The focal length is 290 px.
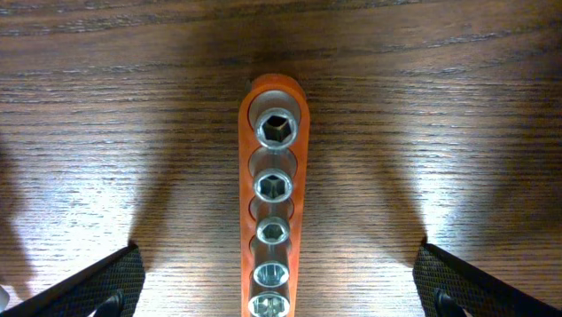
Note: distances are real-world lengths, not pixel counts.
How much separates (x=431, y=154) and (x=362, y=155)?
0.019 meters

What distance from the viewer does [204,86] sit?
0.235 ft

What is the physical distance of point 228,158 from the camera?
8.0 centimetres

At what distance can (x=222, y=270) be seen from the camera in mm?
99

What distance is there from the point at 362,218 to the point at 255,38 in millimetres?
61

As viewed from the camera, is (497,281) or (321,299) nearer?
(497,281)

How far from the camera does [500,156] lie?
81 mm

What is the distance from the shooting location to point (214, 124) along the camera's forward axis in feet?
0.249

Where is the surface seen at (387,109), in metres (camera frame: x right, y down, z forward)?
(0.028, -0.013, 0.075)

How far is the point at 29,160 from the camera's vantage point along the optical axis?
81 millimetres

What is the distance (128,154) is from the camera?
80 mm

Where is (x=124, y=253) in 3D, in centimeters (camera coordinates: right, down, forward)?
(-4.7, 2.9, 8.6)

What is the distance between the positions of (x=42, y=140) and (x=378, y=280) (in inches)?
4.47

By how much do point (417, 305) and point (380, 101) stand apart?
0.082m

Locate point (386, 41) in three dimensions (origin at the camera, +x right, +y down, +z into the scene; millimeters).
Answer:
(25, -28, 68)

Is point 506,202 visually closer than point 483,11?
No

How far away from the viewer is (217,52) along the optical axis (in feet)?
0.224

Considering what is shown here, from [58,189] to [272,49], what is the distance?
0.246ft

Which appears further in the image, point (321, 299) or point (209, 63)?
point (321, 299)

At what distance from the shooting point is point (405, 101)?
7.4 cm

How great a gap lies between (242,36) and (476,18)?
54 millimetres
